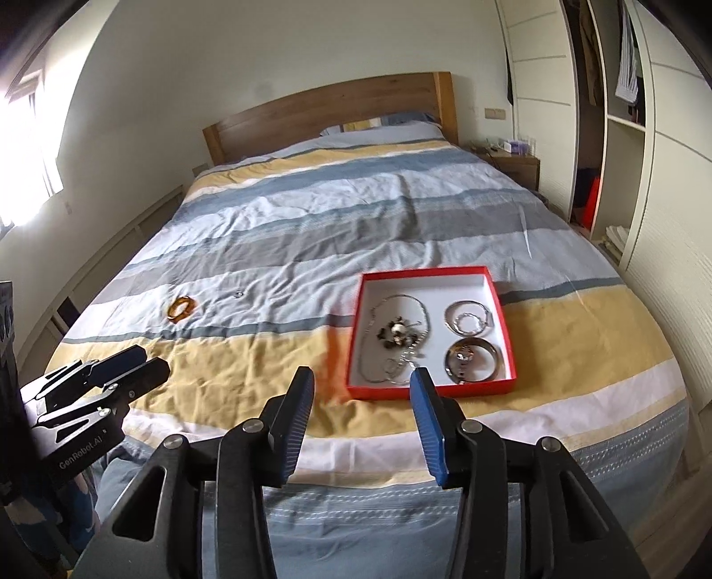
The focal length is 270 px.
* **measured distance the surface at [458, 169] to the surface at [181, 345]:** 101.5 cm
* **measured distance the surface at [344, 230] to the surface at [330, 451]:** 51.1 cm
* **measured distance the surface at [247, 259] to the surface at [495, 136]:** 198.2 cm
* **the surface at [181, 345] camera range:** 44.7 cm
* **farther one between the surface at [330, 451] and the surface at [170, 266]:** The surface at [170, 266]
